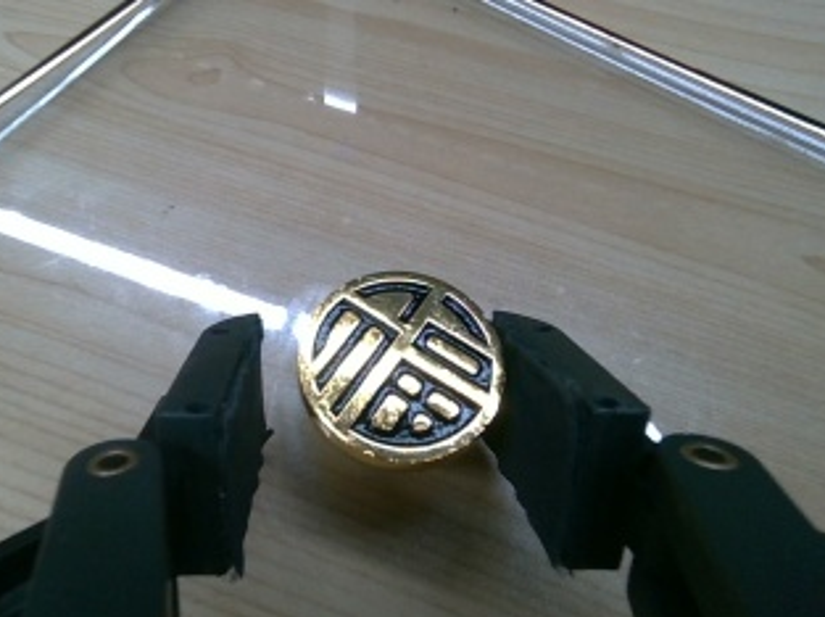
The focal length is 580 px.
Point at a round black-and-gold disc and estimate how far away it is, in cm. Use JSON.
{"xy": [401, 370], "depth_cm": 7.7}
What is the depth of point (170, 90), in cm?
15.6
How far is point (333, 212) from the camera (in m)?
0.138
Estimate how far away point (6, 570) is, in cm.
6.2
